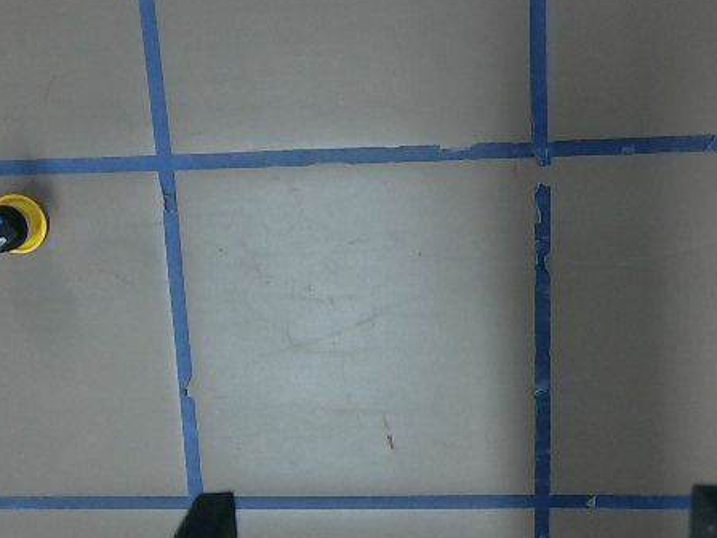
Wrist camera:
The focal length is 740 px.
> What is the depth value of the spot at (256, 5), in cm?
45.2
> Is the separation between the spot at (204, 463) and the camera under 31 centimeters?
No.
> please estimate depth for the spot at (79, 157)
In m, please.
0.488
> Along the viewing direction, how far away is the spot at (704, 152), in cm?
44.3
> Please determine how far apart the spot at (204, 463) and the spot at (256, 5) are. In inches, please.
12.2
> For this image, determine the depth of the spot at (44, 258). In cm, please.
50.7
